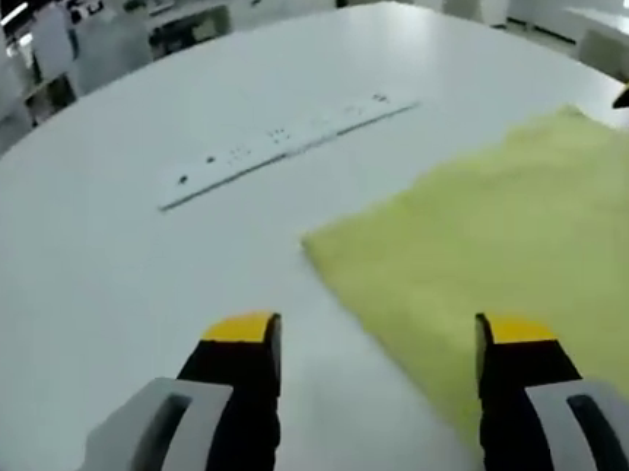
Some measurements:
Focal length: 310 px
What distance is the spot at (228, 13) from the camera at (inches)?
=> Approximately 63.1 in.
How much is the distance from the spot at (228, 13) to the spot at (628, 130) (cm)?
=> Approximately 214.6 cm.
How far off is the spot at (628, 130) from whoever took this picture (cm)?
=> Approximately 22.9 cm.
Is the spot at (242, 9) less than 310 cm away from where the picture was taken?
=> Yes.
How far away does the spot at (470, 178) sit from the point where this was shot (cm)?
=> Approximately 21.7 cm.
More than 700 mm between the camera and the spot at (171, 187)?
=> No.
